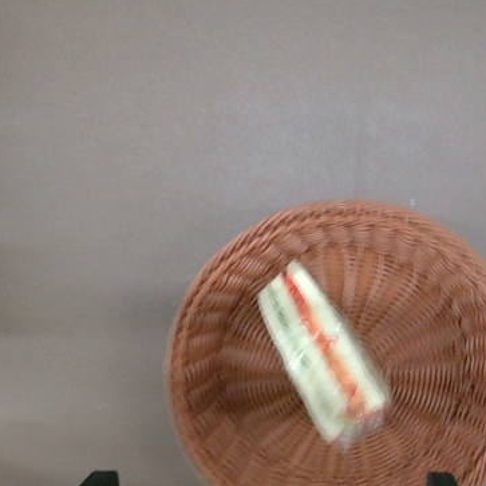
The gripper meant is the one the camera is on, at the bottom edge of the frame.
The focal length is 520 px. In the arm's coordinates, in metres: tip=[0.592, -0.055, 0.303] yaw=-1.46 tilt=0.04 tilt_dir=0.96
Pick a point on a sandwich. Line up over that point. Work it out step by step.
Sandwich: at (320, 350)
Spot straight below the gripper: (306, 341)
Gap right in the image: about 0.011 m
Gap up in the image: about -0.005 m
Image right, in the arm's axes = (cos(yaw), sin(yaw)) = (cos(-1.46), sin(-1.46)) = (0.111, -0.994)
Image up, in the arm's axes = (-sin(yaw), cos(yaw)) = (0.994, 0.111)
Move = gap right * image right + gap up * image up = 0.011 * (0.111, -0.994) + (-0.005) * (0.994, 0.111) = (-0.004, -0.011) m
Goal = tip + move = (0.592, -0.055) + (-0.004, -0.011) = (0.588, -0.066) m
Length of the move = sqrt((-0.004)^2 + (-0.011)^2) = 0.012 m
Lined up before moving (within 0.02 m)? 0.012 < 0.02, so yes
